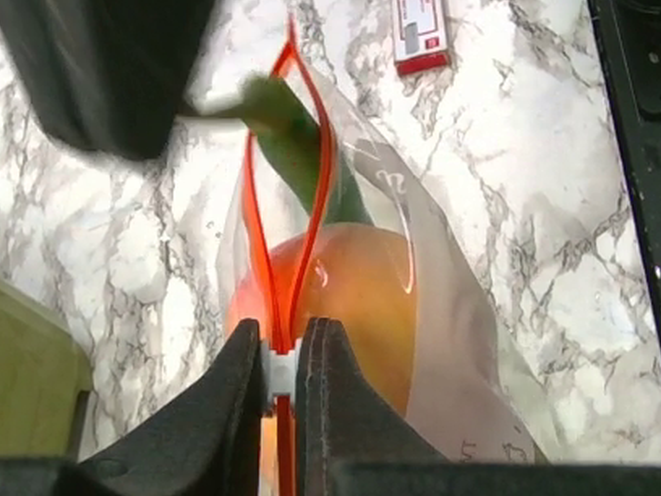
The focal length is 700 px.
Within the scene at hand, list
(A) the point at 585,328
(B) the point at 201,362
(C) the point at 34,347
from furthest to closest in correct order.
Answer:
(B) the point at 201,362 > (C) the point at 34,347 > (A) the point at 585,328

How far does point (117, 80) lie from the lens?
8.8cm

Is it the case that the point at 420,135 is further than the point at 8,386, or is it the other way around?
the point at 420,135

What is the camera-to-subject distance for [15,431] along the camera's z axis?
0.39 m

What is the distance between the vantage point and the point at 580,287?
1.266ft

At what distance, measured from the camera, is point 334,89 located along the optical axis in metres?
0.51

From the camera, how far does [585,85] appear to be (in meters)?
0.44

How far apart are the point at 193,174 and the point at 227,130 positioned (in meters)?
0.04

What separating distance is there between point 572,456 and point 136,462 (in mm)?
317

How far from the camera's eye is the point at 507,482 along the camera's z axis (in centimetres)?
3.3

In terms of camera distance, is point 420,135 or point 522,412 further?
point 420,135

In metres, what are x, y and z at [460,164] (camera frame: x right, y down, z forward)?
(0.083, -0.053, 0.449)

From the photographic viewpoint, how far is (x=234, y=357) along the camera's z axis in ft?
0.39

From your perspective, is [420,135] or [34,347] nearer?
[34,347]

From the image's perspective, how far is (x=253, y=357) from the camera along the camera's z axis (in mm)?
118

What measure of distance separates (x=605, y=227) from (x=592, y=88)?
3.93 inches

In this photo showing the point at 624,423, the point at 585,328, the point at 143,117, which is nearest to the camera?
the point at 143,117

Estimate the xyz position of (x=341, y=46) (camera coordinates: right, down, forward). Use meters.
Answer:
(0.008, -0.153, 0.534)

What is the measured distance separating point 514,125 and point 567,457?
0.21 meters

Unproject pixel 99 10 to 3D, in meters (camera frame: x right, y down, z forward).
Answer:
(-0.028, -0.029, 0.084)

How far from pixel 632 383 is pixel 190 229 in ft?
1.00

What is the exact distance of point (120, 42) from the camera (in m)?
0.09

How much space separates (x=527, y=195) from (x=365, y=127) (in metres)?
0.12
